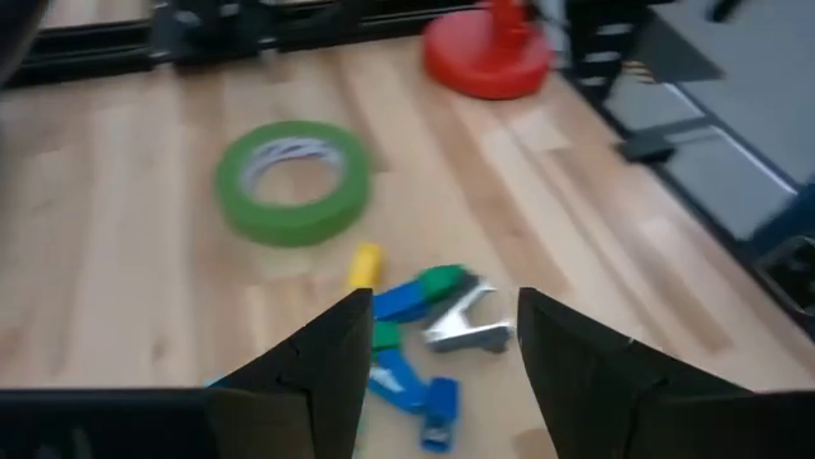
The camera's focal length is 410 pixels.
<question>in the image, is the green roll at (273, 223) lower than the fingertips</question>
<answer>No.</answer>
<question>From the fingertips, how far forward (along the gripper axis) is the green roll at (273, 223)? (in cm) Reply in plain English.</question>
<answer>The approach-axis offset between the TCP and the green roll at (273, 223) is 18.1 cm.</answer>
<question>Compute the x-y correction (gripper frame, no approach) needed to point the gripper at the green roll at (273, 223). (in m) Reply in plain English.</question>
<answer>In the tool frame, pointing the fingers straight at the green roll at (273, 223) calls for a shift of 0.108 m to the left and 0.038 m down.</answer>
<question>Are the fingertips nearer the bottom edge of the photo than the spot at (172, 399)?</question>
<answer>No.</answer>
